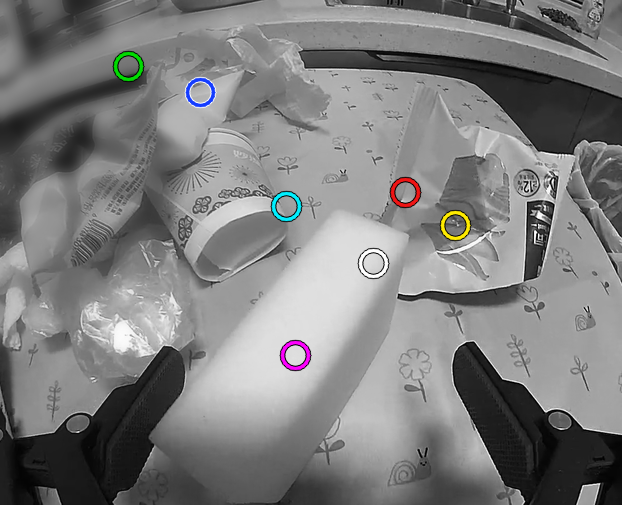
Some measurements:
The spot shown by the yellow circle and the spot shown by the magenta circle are 11.7 cm apart.
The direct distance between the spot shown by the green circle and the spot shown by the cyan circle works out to 36.1 cm.
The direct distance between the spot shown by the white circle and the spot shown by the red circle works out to 6.3 cm.
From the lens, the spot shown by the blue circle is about 22.9 cm away.
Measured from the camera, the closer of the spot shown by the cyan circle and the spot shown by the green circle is the spot shown by the cyan circle.
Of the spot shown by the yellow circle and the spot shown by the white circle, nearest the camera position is the spot shown by the white circle.
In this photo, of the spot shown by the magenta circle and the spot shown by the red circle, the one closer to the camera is the spot shown by the magenta circle.
